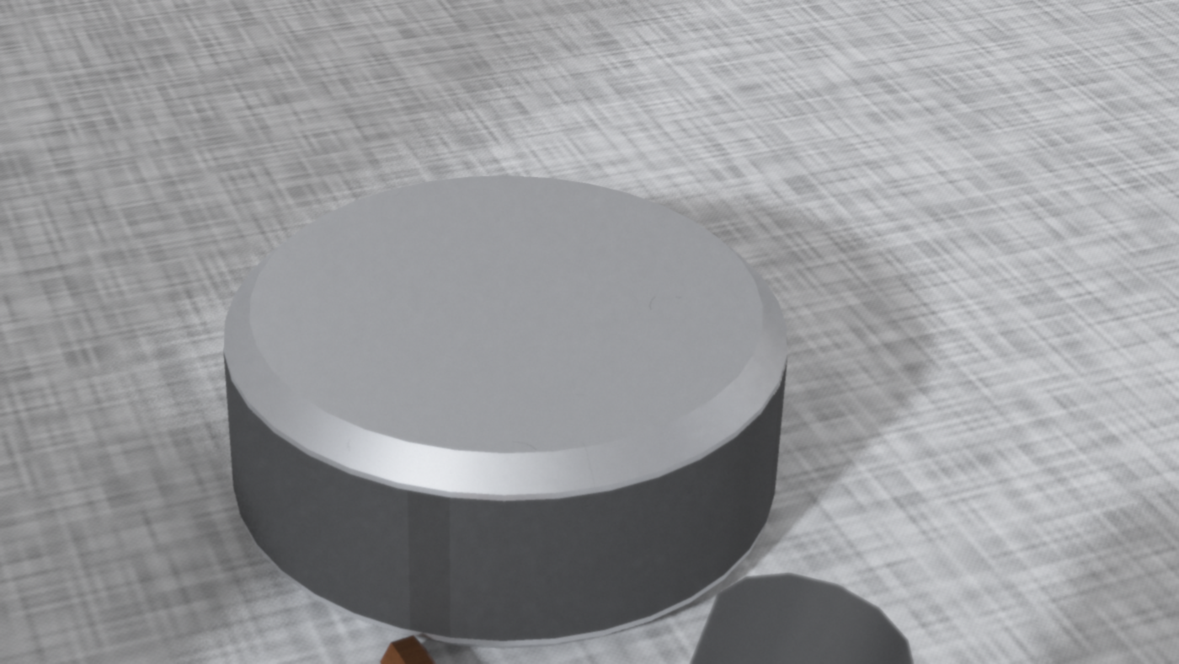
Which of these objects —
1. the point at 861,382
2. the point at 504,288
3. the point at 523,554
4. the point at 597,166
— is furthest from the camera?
the point at 597,166

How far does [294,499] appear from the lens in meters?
0.321

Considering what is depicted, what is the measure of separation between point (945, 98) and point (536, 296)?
6.48 inches

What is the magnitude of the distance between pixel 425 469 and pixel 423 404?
0.012 metres

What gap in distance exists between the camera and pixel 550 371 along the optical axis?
0.324 m

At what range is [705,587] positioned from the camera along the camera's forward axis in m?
0.331

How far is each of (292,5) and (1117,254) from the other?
0.193 m

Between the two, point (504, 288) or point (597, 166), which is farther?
point (597, 166)

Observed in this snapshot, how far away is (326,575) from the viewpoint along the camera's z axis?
12.76 inches

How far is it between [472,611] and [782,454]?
0.237 ft

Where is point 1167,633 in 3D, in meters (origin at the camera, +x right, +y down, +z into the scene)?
(0.085, 0.045, 0.334)

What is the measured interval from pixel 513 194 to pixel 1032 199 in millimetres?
124

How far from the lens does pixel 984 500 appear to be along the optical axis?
1.179ft

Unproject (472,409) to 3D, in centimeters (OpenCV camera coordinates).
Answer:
(-1.6, 1.1, 31.6)

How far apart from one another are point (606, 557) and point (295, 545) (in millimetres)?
46

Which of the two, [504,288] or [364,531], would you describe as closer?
[364,531]

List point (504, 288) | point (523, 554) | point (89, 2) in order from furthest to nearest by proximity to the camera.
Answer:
point (89, 2)
point (504, 288)
point (523, 554)

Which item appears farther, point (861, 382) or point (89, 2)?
point (89, 2)

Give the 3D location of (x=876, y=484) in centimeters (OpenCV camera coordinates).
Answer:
(4.6, 2.5, 36.2)

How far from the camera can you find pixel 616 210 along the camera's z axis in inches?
14.29

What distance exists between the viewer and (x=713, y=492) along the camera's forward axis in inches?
12.68

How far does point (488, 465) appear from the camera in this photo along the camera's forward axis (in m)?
0.307

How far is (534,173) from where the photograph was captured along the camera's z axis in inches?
17.47
